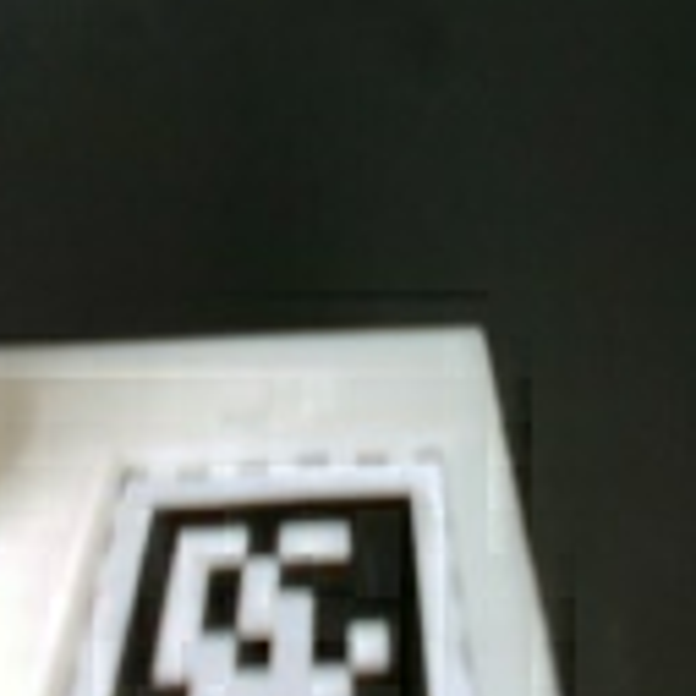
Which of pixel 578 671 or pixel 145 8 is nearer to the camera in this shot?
pixel 145 8

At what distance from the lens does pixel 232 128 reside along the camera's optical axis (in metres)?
0.131

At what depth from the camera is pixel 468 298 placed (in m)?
0.137

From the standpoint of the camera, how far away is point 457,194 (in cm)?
13.4

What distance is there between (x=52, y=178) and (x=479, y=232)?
0.066 meters

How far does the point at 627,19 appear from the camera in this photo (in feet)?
0.422

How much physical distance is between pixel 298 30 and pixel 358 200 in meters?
0.017

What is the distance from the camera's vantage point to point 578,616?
15.0 centimetres

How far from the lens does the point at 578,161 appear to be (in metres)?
0.133

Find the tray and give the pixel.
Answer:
(265, 643)

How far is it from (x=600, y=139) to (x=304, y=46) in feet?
0.151

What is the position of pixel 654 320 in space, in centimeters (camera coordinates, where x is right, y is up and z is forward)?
(4.9, 0.2, 13.9)

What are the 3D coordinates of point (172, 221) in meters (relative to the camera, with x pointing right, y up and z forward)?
(-0.027, 0.011, 0.134)

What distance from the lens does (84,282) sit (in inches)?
5.34

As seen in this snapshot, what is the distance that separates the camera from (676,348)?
0.458 feet

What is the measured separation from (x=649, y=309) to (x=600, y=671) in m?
0.038
